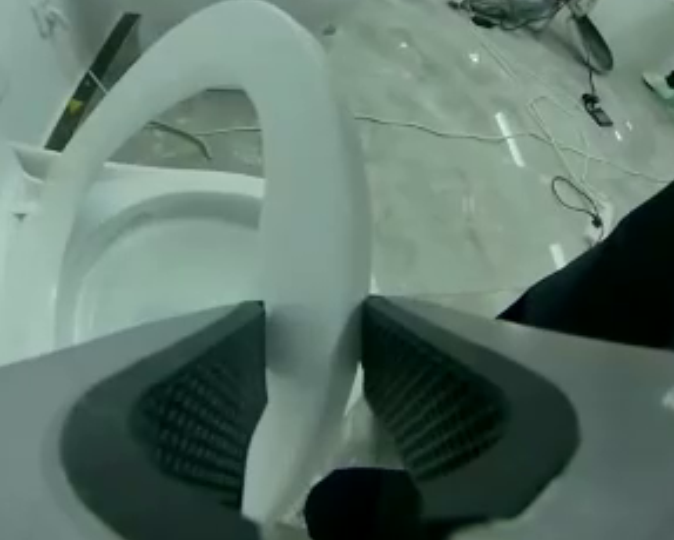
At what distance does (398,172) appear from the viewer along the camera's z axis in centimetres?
102.9

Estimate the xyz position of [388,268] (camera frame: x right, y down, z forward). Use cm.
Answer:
(13.0, -0.1, 92.6)

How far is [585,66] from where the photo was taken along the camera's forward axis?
1559 mm

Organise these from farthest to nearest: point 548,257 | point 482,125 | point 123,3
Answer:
point 482,125 → point 548,257 → point 123,3

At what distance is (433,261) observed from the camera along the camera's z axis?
0.964 meters

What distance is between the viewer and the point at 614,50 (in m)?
1.502

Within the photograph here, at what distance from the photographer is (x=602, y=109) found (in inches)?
56.00

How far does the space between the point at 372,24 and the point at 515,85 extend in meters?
0.695

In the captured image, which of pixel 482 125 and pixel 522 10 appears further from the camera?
pixel 522 10

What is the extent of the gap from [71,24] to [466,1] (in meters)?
1.850

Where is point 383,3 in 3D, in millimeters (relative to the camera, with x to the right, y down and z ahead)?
(263, -1241, 1365)

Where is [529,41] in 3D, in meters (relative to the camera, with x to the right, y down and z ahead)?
(1.091, -1.134, 1.530)

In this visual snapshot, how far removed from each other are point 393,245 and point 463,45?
3.650 ft

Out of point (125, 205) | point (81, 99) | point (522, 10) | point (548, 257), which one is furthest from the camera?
point (522, 10)

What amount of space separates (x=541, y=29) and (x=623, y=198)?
1.163m

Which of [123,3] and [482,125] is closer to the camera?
[123,3]

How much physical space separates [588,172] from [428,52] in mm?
813

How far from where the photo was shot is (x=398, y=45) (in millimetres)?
1253

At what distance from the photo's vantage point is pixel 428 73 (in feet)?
4.029

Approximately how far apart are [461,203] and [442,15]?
1.119 metres

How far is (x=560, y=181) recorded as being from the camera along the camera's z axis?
1.176 meters

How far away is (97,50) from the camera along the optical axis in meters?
0.798

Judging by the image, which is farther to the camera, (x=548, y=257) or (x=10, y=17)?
(x=548, y=257)
